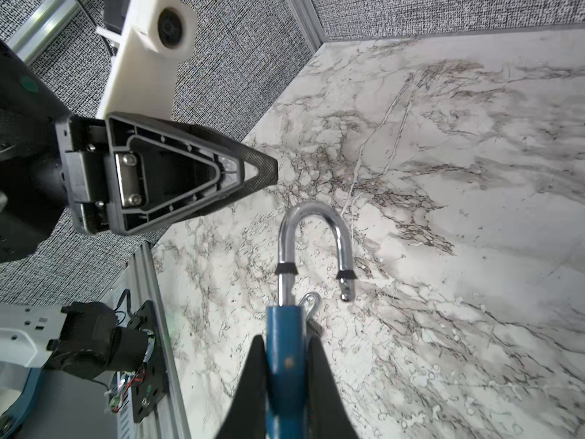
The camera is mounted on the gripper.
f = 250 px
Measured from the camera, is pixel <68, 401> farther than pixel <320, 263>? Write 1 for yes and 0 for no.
1
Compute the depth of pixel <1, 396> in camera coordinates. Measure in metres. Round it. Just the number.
0.60
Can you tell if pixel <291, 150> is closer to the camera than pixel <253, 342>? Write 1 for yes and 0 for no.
0
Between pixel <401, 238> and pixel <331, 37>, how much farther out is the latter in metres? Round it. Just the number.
0.36
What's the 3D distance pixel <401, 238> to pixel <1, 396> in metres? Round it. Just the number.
0.97
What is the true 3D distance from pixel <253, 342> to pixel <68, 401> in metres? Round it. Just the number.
0.70
